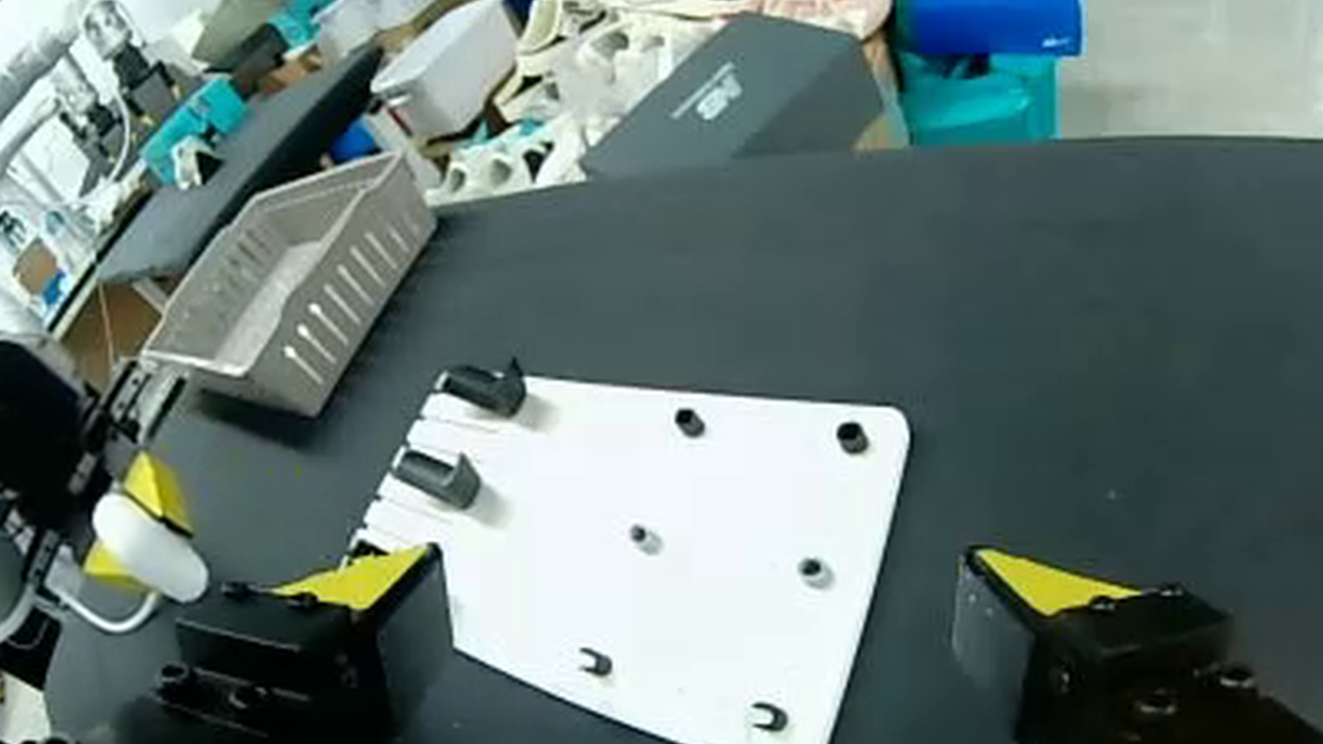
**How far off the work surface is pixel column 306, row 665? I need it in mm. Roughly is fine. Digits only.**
214

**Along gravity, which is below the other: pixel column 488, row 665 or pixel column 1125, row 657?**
pixel column 488, row 665

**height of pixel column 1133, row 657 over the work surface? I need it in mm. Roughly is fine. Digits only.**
176

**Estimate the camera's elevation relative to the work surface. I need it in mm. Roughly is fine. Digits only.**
266

